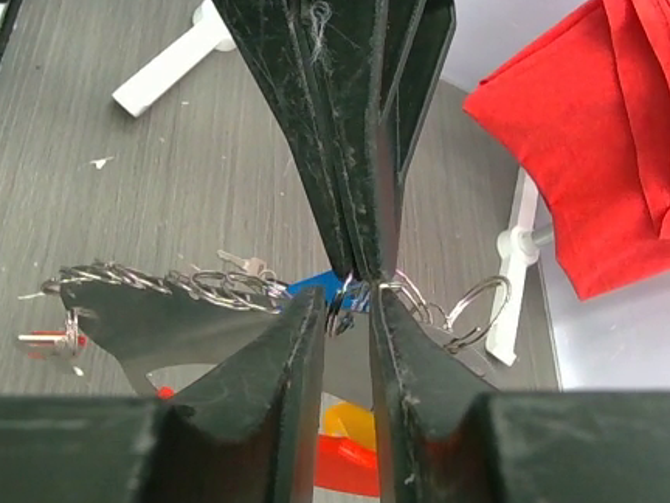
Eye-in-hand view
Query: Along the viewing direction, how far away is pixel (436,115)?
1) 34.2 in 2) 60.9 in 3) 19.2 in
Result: 1) 34.2 in
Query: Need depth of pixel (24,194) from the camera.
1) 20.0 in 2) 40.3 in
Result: 1) 20.0 in
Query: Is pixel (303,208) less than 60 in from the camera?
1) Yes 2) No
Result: 1) Yes
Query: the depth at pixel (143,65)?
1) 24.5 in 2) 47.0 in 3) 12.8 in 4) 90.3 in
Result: 1) 24.5 in
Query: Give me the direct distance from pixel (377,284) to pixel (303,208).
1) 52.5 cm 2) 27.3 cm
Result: 1) 52.5 cm
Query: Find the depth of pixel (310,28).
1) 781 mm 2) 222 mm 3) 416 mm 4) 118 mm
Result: 4) 118 mm
